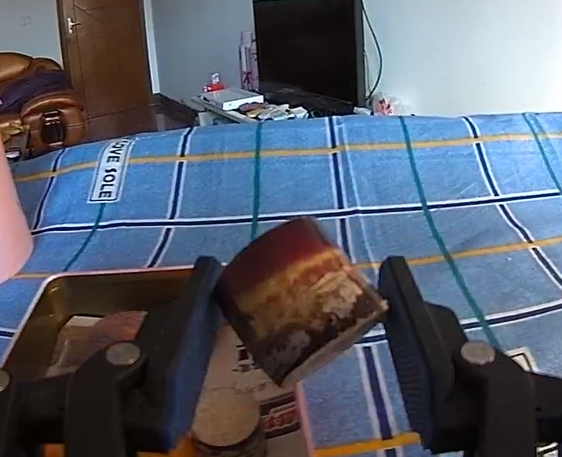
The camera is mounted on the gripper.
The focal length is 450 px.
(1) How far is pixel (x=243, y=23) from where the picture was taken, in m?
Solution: 2.509
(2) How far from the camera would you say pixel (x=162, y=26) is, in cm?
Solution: 380.7
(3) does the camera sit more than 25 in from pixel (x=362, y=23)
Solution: Yes
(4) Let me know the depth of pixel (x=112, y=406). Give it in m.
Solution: 0.068
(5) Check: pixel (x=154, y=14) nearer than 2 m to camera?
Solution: No
